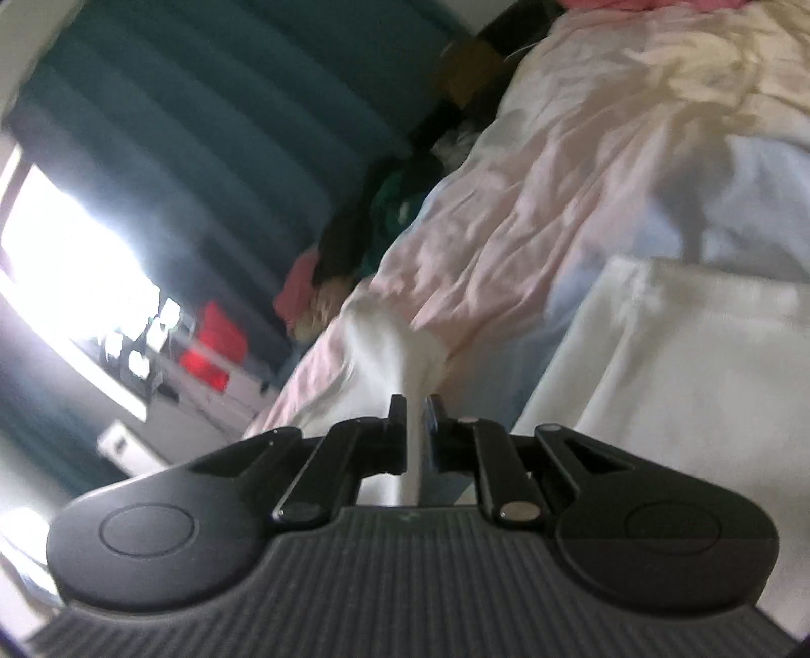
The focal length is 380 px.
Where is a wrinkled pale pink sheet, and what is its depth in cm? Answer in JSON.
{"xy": [617, 92], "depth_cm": 31.1}
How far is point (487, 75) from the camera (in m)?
1.104
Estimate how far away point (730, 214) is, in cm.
15.7
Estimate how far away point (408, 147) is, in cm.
142.5
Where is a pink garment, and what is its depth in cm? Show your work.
Position in the image: (291, 302)
Endpoints: (283, 319), (318, 253)
Size in the image = √((318 − 283)² + (319 − 253)²) = 75 px
Actual size ≈ 28.5 cm
Distance = focal length × actual size ÷ size in the image = 380 × 28.5 ÷ 75 = 144.4 cm
